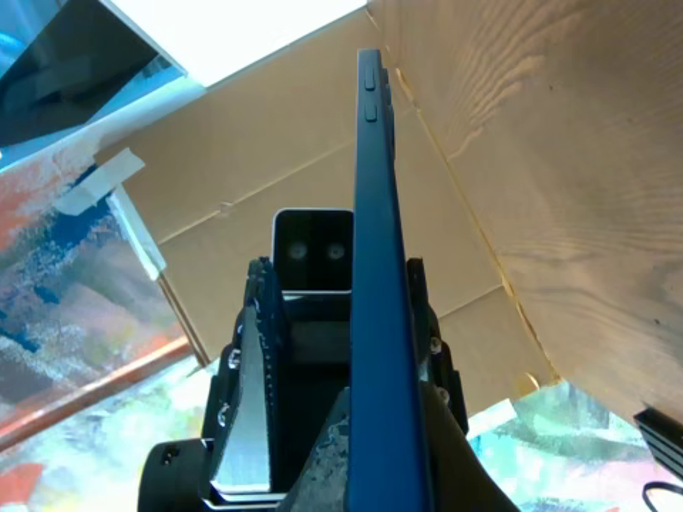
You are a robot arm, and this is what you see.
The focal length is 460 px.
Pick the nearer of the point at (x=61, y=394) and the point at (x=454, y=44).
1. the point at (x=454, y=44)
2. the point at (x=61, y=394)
1. the point at (x=454, y=44)
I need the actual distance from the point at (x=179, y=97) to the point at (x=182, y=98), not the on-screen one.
0.6 centimeters
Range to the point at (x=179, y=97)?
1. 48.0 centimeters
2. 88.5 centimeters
2. 88.5 centimeters
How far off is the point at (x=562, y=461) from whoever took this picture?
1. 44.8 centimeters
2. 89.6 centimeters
2. 89.6 centimeters
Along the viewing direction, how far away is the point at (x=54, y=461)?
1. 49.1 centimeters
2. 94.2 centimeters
2. 94.2 centimeters
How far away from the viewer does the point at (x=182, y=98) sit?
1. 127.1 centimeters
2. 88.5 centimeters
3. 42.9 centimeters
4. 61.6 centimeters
2. 88.5 centimeters
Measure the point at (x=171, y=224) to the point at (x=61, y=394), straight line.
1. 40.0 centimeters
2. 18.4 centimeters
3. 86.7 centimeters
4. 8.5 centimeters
1. 40.0 centimeters
